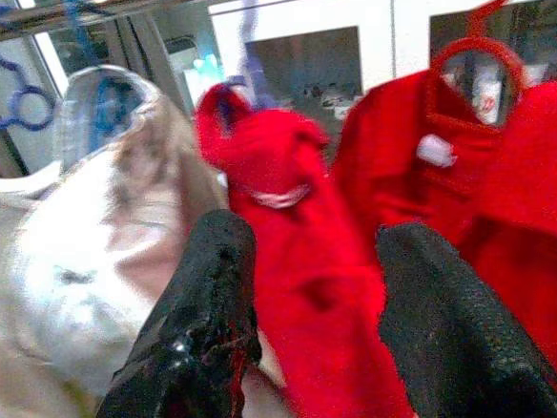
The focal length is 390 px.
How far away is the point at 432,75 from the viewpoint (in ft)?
0.92

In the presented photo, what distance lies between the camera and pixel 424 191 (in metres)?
0.30

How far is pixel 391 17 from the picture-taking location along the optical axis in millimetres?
649

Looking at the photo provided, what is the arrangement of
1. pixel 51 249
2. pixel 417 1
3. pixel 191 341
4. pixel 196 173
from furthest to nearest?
pixel 417 1
pixel 196 173
pixel 51 249
pixel 191 341

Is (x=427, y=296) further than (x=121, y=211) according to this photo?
No

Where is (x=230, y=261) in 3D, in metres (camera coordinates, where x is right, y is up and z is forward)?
(-0.009, -0.010, 0.075)

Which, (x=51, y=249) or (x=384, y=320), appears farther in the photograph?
(x=51, y=249)

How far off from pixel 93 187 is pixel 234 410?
20.4 cm

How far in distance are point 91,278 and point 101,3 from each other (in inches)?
9.18

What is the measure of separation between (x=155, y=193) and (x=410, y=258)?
222 millimetres

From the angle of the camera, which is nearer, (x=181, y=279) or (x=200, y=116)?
(x=181, y=279)

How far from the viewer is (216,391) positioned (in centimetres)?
6.3

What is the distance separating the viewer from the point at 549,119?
0.694ft

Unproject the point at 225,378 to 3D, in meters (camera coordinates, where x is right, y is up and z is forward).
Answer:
(-0.009, -0.028, 0.064)

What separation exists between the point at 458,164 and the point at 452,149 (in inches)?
0.48

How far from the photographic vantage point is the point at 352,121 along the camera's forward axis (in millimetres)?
335

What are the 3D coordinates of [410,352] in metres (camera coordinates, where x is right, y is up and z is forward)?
(0.028, -0.030, 0.081)

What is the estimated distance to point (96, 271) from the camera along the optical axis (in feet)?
0.70

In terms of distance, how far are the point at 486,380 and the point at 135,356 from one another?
0.181 feet

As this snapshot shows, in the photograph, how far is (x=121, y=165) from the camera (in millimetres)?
250

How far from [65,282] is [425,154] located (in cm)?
25.6

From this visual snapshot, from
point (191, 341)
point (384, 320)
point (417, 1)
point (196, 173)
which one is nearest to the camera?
point (191, 341)

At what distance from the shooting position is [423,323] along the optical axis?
0.247ft
